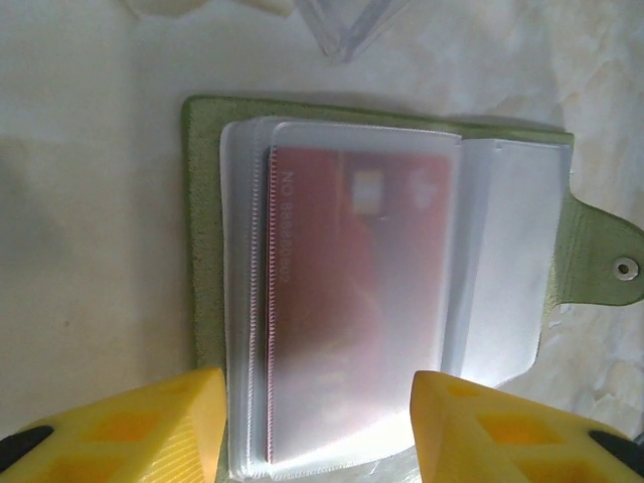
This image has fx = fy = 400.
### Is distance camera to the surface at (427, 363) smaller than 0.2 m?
Yes.

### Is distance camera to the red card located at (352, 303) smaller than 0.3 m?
Yes.

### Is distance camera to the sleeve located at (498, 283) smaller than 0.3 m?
Yes.

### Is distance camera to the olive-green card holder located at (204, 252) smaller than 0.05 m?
No.

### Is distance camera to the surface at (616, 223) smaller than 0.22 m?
Yes.

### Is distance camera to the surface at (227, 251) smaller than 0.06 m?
No.

